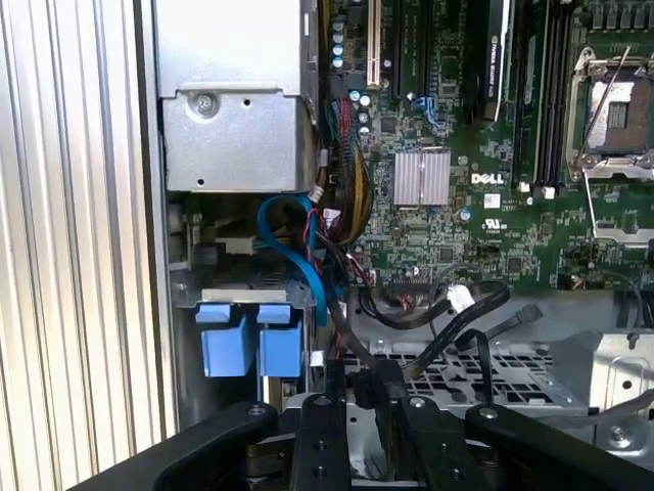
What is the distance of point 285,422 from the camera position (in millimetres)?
113

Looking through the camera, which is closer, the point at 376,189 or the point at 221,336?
the point at 221,336

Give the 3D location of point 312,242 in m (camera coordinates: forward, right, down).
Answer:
(0.254, -0.010, -0.005)

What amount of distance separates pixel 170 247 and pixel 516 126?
0.272 meters

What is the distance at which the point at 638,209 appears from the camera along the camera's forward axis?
1.077 feet

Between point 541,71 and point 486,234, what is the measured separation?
5.01 inches

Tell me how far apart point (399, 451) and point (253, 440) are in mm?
38

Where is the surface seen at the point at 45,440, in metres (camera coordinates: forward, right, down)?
(0.402, -0.285, 0.191)

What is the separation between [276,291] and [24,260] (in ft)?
1.004

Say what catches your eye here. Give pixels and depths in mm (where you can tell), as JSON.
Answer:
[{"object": "perforated grey metal plate", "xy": [511, 372], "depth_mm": 323}, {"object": "black wire", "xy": [360, 393]}]

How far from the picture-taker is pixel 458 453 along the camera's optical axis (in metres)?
0.085

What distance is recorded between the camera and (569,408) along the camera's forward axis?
26.9 centimetres

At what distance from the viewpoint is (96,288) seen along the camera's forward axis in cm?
37.6

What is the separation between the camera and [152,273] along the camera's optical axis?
19.6 cm

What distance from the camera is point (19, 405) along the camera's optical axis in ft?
1.304

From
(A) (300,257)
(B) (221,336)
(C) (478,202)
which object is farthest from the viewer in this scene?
(C) (478,202)

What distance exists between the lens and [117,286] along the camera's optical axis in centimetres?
37.7

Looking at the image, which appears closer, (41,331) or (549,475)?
(549,475)
